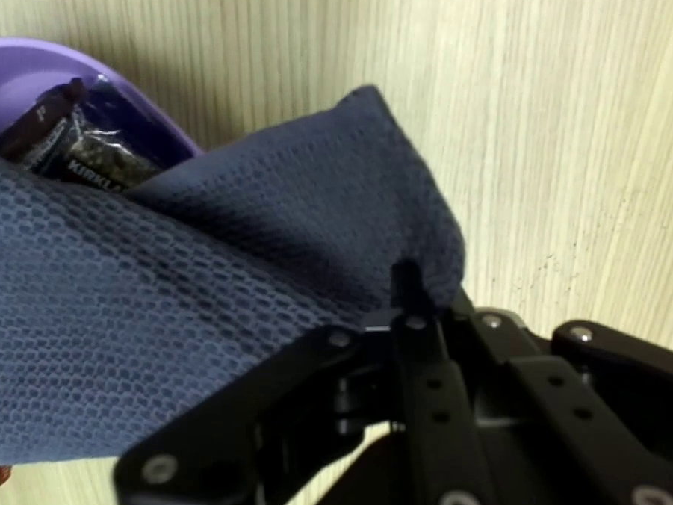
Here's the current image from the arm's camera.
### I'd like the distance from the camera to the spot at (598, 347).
Around 117 millimetres.

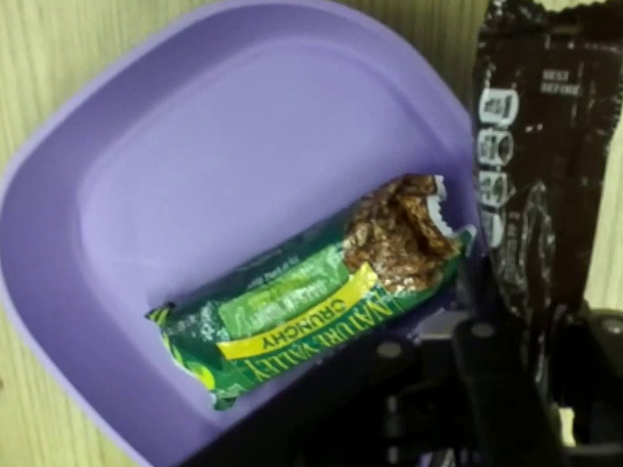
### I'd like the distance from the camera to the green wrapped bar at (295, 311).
Around 232 millimetres.

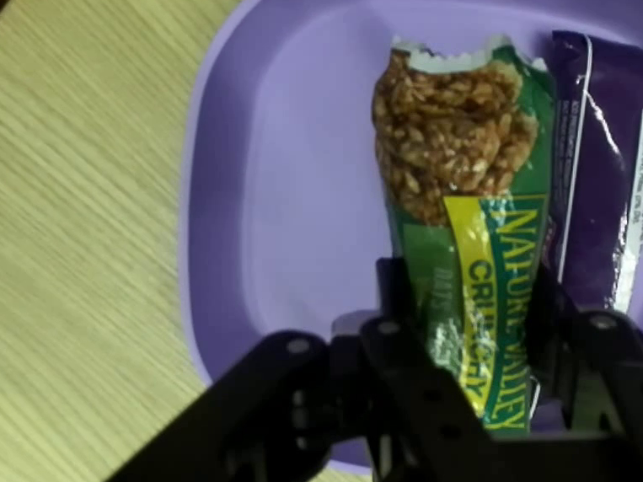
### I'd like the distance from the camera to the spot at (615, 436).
Around 92 millimetres.

